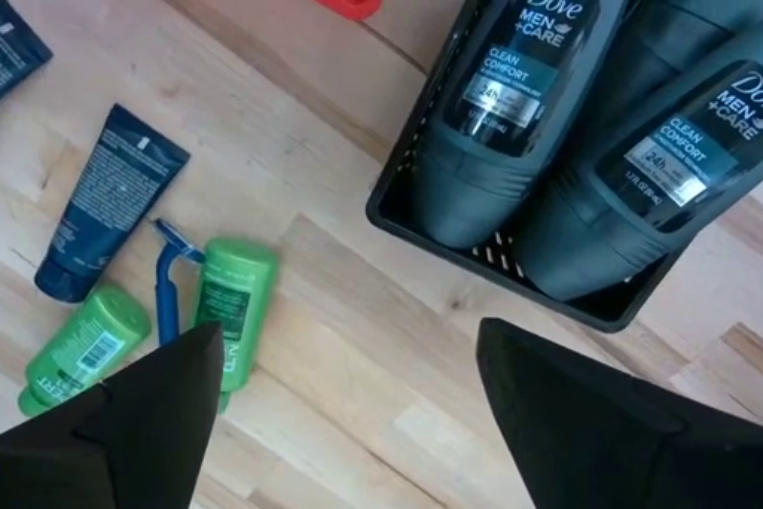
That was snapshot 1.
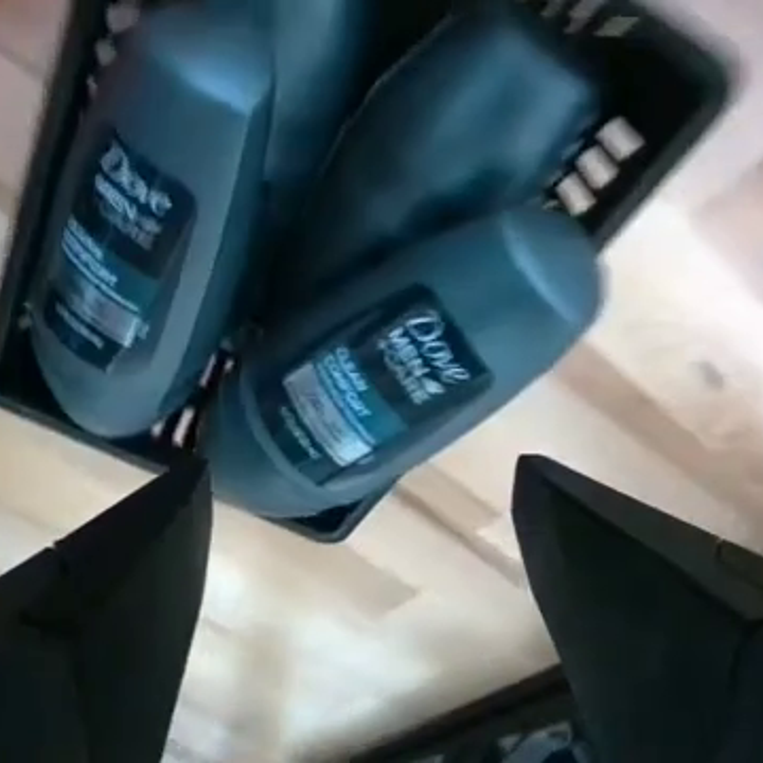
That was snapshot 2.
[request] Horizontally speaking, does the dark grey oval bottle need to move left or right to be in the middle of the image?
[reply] right
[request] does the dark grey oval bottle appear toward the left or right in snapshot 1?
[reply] right
